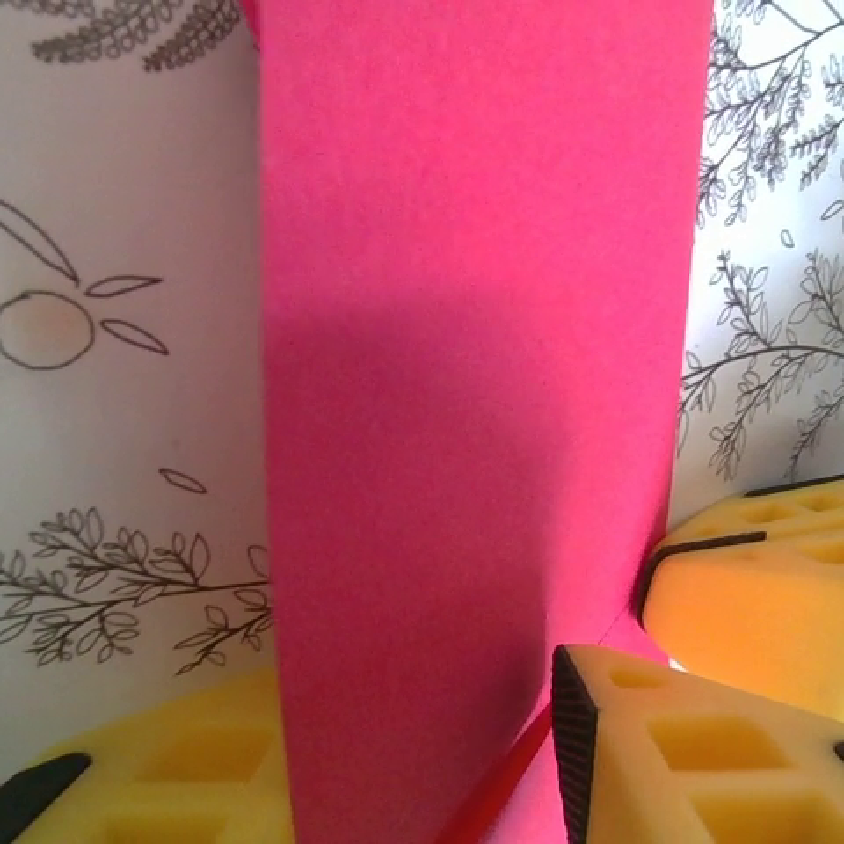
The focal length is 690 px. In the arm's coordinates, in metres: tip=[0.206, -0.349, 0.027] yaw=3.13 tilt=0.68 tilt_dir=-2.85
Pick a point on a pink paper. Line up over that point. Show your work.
Pink paper: at (480, 162)
Going straight down, the gripper lands at: (462, 673)
Error right in the picture ≈ 0.001 m
Error up in the picture ≈ 0.065 m
Picture right, in the arm's axes = (cos(yaw), sin(yaw)) = (cos(3.13), sin(3.13)) = (-1.000, 0.012)
Picture up, in the arm's axes = (-sin(yaw), cos(yaw)) = (-0.012, -1.000)
Move = error right × picture right + error up × picture up = 0.001 × (-1.000, 0.012) + 0.065 × (-0.012, -1.000) = (-0.002, -0.065) m
Goal = tip + move = (0.206, -0.349) + (-0.002, -0.065) = (0.204, -0.414) m
Distance to move = √((-0.002)² + (-0.065)²) = 0.065 m
Lined up to begin with (within 0.02 m)? 0.065 ≥ 0.02, so no
